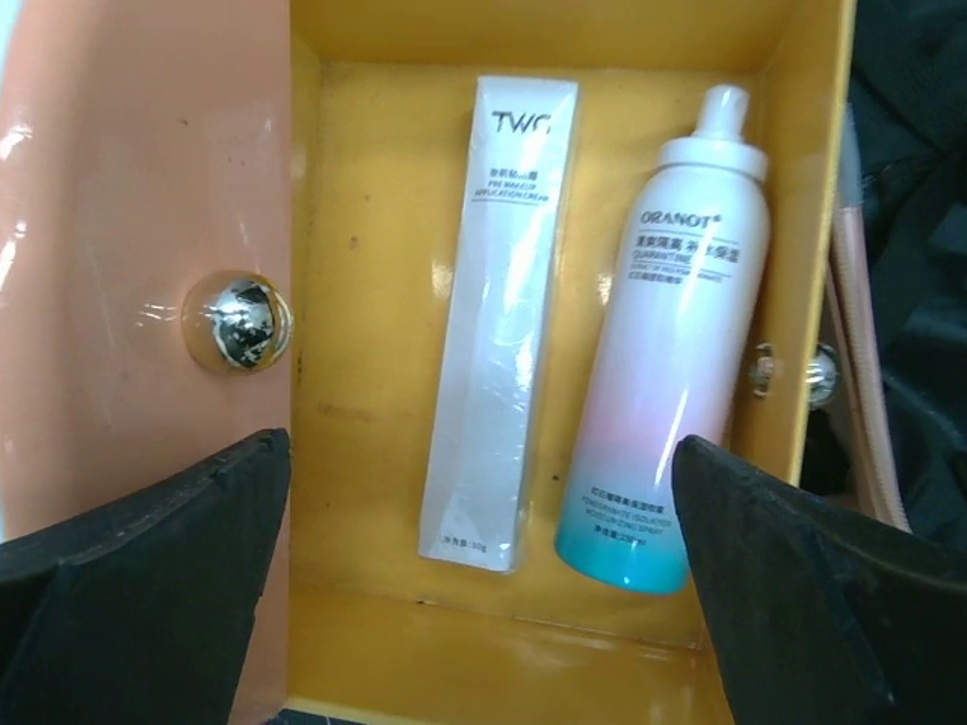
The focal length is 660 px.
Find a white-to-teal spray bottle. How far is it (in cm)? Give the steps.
Location: (667, 348)
Opposite edges: (616, 586), (732, 87)
Apparent size = √((732 − 616)² + (586 − 87)²) = 512 px
Actual size ≈ 15.1 cm
Distance from the camera = focal length × actual size / apparent size = 660 × 15.1 / 512 = 19.5 cm
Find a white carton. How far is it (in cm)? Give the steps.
Location: (500, 317)
Opposite edges: (465, 565), (529, 78)
Apparent size = √((529 − 465)² + (565 − 78)²) = 491 px
Actual size ≈ 15.6 cm
Distance from the camera = focal length × actual size / apparent size = 660 × 15.6 / 491 = 21.0 cm
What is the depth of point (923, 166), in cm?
28.7
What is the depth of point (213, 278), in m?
0.133
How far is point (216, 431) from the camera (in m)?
0.139
